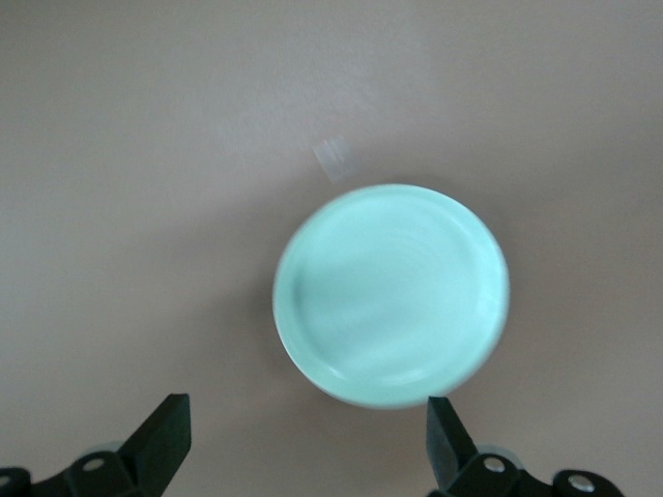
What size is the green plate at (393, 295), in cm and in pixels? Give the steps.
True size ≈ 18.5 cm
Edge pixels: (272, 296), (509, 296)
Size in pixels = 509 − 272 = 237 px
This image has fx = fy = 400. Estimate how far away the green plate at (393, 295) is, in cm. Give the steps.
Distance = focal length × true size / size in pixels = 400 × 18.5 / 237 = 31.2 cm
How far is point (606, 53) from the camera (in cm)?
28.8
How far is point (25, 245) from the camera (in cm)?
29.9
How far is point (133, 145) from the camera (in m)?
0.29
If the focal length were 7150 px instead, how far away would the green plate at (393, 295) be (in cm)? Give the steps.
Distance = focal length × true size / size in pixels = 7150 × 18.5 / 237 = 558.1 cm
